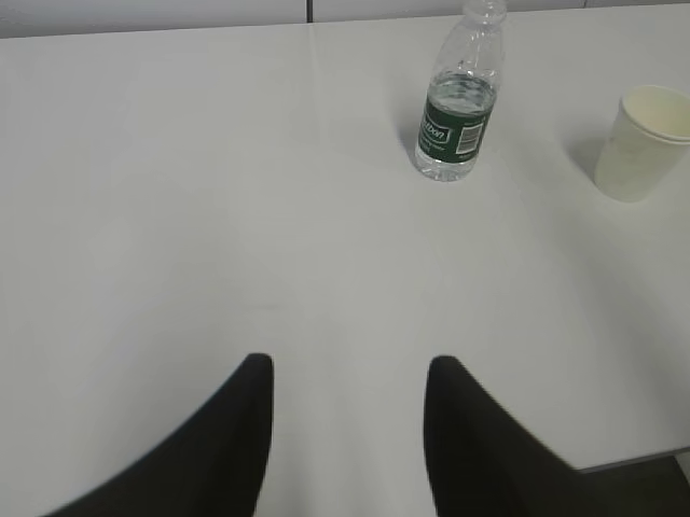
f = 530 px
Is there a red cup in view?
nope
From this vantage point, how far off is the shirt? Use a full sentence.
No shirt in view, so I can't say.
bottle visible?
yep
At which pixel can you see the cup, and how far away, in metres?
646,143, 0.437 m
